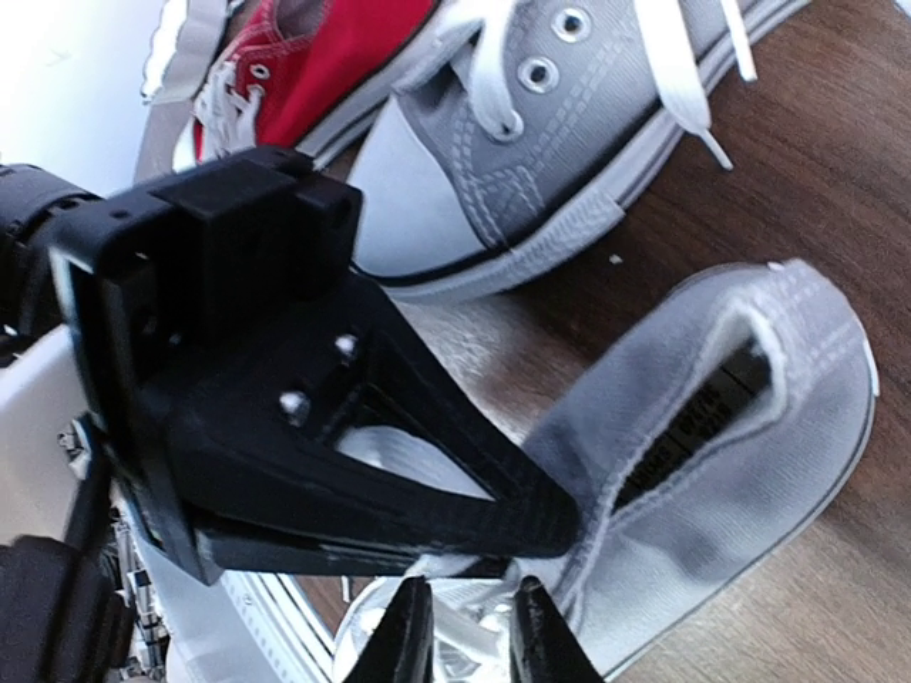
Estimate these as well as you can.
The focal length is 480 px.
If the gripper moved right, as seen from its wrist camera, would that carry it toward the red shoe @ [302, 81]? No
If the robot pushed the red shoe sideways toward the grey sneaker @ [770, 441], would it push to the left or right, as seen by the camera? Right
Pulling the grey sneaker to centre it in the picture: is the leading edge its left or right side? Left
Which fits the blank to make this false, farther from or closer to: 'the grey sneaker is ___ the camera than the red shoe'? Farther from
